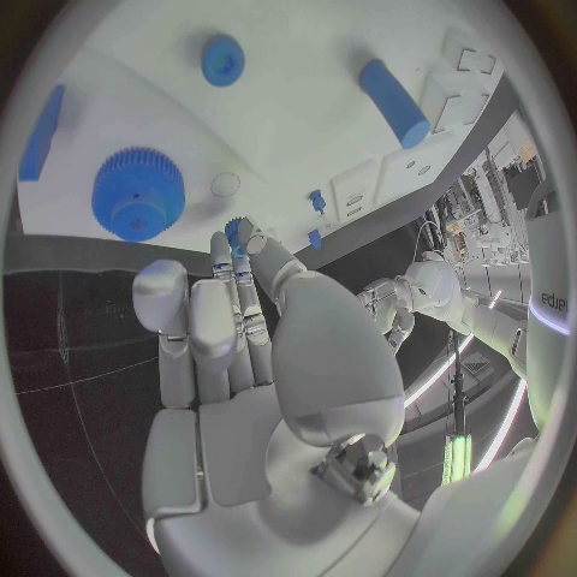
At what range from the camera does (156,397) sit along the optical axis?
42.9 cm

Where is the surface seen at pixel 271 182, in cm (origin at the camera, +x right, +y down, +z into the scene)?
(-1.0, -7.0, 12.3)

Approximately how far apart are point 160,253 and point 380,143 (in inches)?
9.05

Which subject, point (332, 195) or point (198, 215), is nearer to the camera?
point (198, 215)

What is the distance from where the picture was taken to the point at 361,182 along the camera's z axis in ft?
0.51

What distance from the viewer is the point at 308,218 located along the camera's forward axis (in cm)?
21.4

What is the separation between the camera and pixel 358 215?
0.872ft

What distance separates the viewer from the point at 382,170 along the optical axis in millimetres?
149

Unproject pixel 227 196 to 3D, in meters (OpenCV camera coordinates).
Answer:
(-0.044, -0.059, 0.117)

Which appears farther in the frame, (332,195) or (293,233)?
(293,233)

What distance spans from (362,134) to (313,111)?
5.4 cm

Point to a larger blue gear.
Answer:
[137,191]

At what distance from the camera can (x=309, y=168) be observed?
0.12m

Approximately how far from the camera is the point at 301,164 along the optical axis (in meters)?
0.12

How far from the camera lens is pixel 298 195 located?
15.6cm

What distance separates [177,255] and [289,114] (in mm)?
155

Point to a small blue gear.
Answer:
[236, 227]

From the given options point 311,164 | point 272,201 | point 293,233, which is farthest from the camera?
point 293,233

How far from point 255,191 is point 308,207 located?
8.2cm
